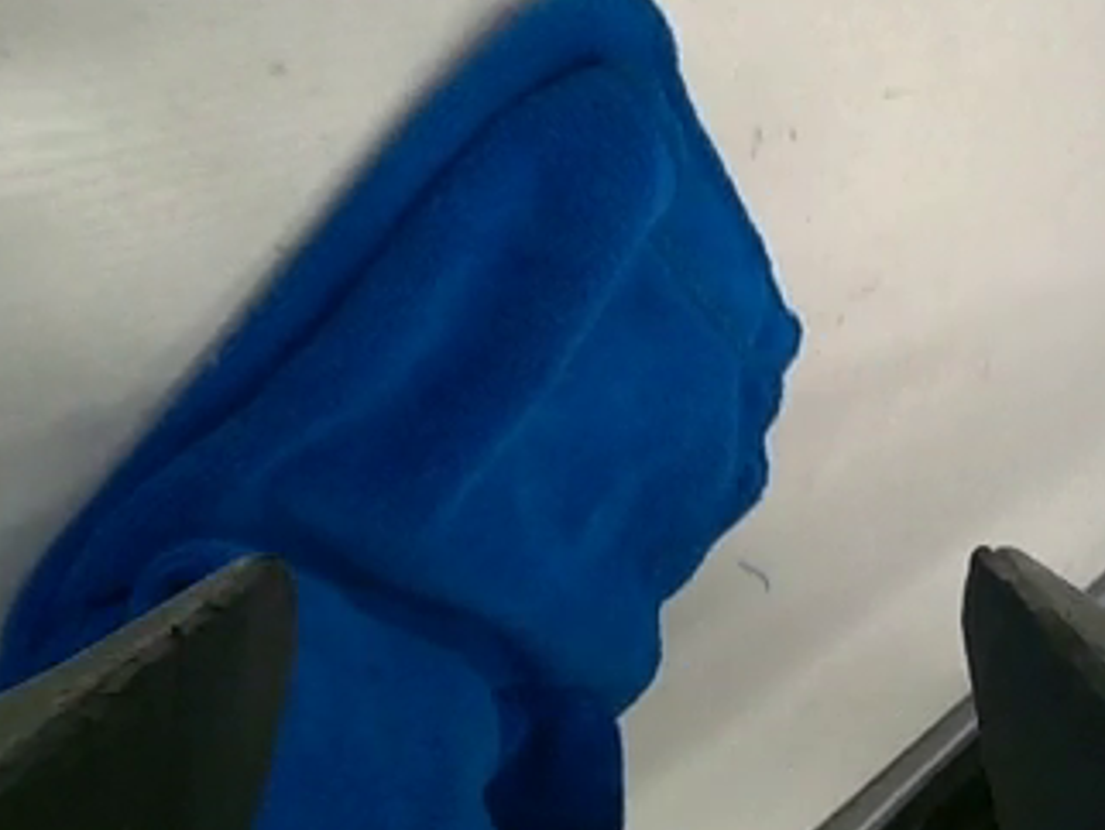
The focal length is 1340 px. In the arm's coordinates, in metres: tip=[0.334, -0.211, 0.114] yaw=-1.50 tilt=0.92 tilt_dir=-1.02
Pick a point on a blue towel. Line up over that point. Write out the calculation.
Blue towel: at (444, 471)
Spot straight below the gripper: (132, 299)
Error right in the image ≈ 0.042 m
Error up in the image ≈ -0.043 m
Image right, in the arm's axes = (cos(yaw), sin(yaw)) = (cos(-1.50), sin(-1.50)) = (0.071, -0.997)
Image up, in the arm's axes = (-sin(yaw), cos(yaw)) = (0.997, 0.071)
Move = error right * image right + error up * image up = 0.042 * (0.071, -0.997) + (-0.043) * (0.997, 0.071) = (-0.040, -0.045) m
New position = tip + move = (0.334, -0.211) + (-0.040, -0.045) = (0.294, -0.256) m
Distance to move = sqrt((-0.040)^2 + (-0.045)^2) = 0.060 m
Lined up to begin with (within 0.02 m)? 0.060 >= 0.02, so no
